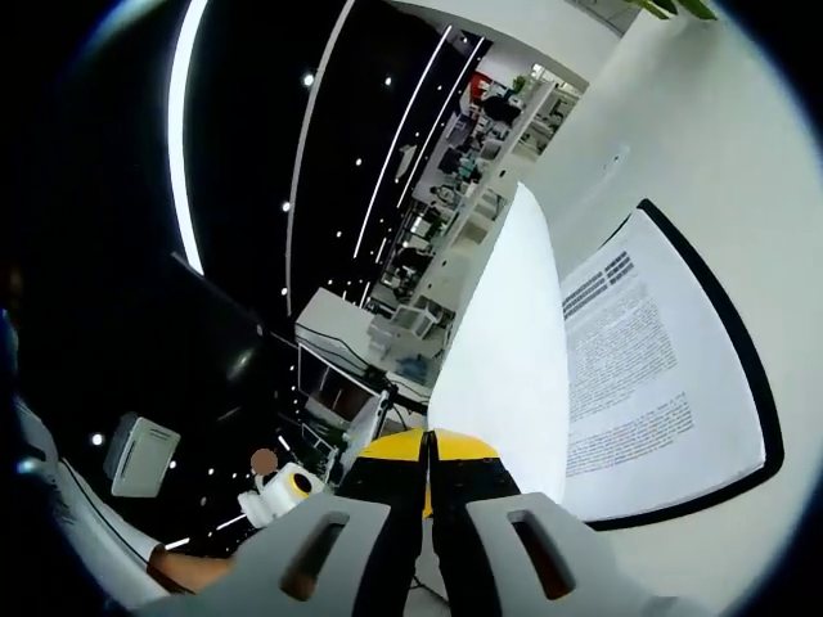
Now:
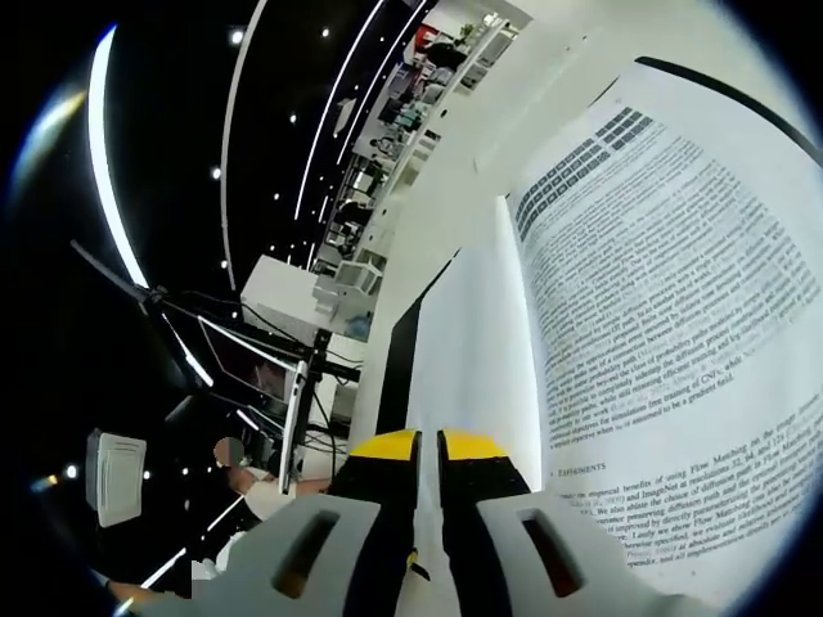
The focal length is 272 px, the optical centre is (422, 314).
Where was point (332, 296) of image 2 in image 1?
[386, 336]
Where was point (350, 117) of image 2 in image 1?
[411, 163]
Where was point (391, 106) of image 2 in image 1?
[450, 155]
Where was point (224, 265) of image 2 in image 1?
[284, 292]
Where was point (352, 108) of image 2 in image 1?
[413, 154]
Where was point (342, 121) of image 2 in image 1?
[403, 167]
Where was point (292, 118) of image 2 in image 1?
[358, 162]
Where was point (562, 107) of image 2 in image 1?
[594, 231]
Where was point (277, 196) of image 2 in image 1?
[339, 233]
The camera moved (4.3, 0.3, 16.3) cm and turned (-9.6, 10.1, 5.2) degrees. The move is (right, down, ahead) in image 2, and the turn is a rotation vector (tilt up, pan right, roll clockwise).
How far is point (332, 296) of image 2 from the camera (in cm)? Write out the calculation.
Match in image 1: (386, 336)
Lens distortion: small
Without the rotation = (386, 336) rotated by (9.6, -10.1, -5.2) degrees = (336, 296)
Parallax in x = 336 - 332 = 4 px, too small to triangulate
Depth ≈ 363.4 cm
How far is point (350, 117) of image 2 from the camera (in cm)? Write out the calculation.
Match in image 1: (411, 163)
Lens distortion: too large to triangulate
Depth ≈ 481.6 cm
